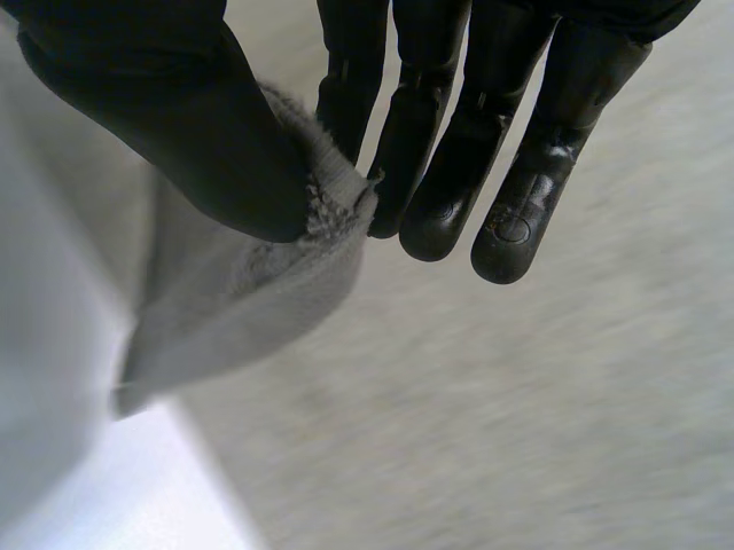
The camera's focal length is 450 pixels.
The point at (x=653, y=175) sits 55.7 cm from the camera.
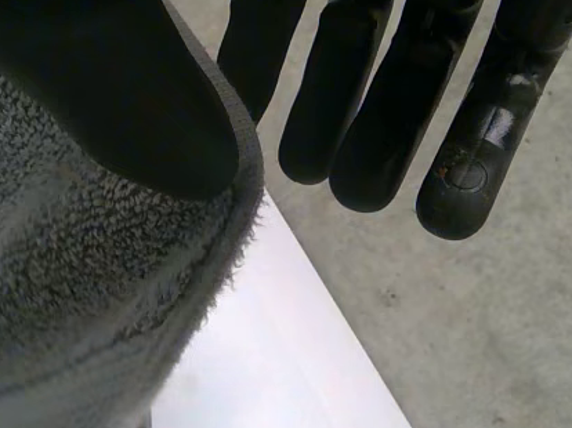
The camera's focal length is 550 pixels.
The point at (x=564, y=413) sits 63.9 cm from the camera.
